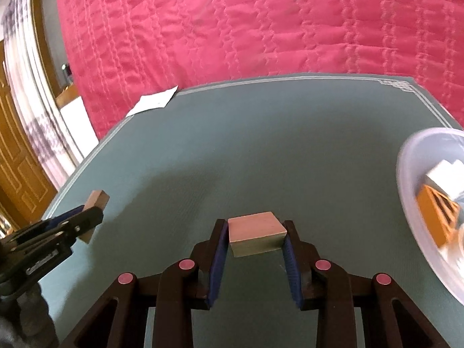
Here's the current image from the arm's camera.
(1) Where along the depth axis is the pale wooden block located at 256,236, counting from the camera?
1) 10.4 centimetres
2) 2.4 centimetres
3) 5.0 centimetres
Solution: 1) 10.4 centimetres
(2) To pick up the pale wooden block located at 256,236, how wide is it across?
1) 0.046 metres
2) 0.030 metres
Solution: 2) 0.030 metres
